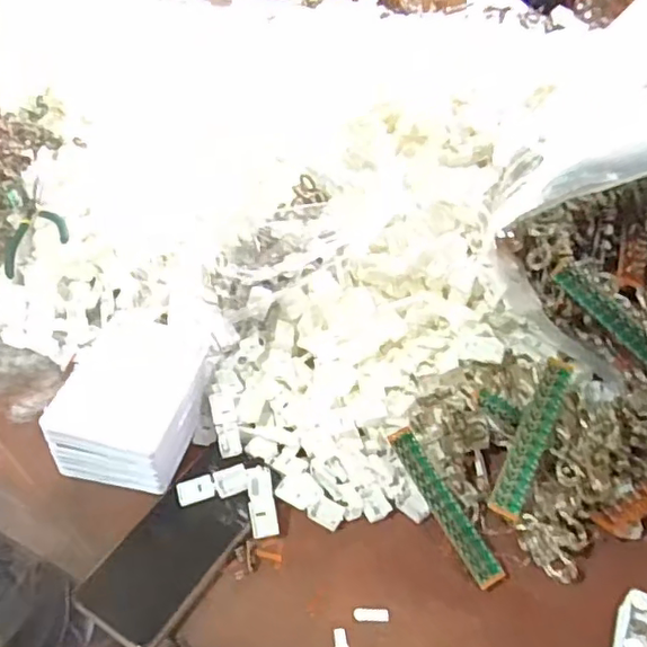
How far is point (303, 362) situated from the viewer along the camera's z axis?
593 millimetres

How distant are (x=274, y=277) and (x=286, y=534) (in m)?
0.23

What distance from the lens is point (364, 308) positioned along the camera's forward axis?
582mm

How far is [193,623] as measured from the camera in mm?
464

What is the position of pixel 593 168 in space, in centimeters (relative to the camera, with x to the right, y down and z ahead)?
(21.8, -12.5, 53.0)

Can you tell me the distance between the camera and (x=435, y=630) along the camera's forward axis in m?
0.46

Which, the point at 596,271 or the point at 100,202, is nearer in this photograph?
the point at 596,271

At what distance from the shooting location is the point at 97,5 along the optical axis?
1208mm

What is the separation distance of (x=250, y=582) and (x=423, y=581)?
0.418 feet

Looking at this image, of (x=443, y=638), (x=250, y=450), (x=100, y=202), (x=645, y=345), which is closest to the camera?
(x=443, y=638)

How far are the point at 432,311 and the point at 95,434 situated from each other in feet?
0.99

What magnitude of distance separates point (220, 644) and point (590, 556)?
27.7 cm

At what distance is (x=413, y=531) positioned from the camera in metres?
0.51

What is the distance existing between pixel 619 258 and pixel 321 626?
0.40m

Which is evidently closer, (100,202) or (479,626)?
(479,626)

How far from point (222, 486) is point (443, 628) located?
0.20 meters

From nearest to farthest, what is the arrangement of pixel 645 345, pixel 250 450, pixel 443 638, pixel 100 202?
pixel 443 638 < pixel 645 345 < pixel 250 450 < pixel 100 202

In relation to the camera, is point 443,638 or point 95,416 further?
point 95,416

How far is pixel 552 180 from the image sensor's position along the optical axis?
552 mm

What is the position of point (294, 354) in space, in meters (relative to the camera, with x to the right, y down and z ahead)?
(-0.026, 0.028, 0.595)

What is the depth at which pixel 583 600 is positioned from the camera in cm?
47.2

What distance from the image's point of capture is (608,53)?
0.69 meters

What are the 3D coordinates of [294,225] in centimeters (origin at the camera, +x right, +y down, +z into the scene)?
(-2.8, -9.5, 63.7)
